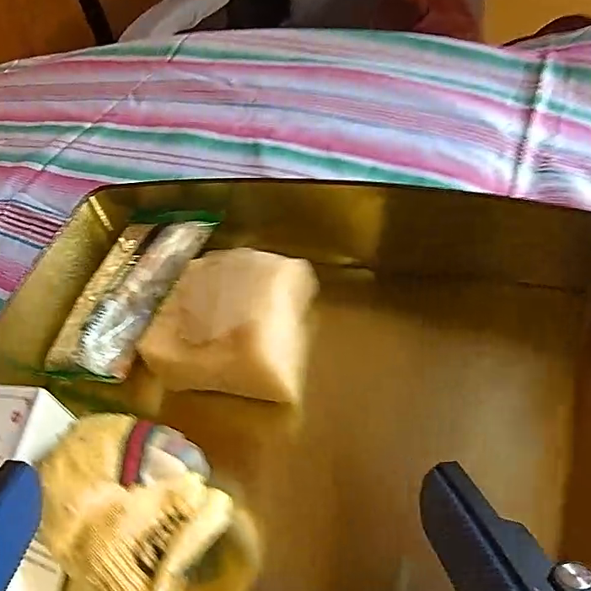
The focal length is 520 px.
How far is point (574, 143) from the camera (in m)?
0.275
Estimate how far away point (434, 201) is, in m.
0.210
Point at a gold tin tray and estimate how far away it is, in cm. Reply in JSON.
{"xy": [487, 364], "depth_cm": 20.9}
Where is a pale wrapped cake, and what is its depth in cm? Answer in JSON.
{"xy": [234, 326], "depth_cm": 20.0}
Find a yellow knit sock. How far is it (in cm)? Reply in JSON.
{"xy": [142, 516], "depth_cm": 16.3}
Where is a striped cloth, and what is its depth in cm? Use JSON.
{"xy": [403, 111], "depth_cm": 33.0}
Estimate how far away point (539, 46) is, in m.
0.352
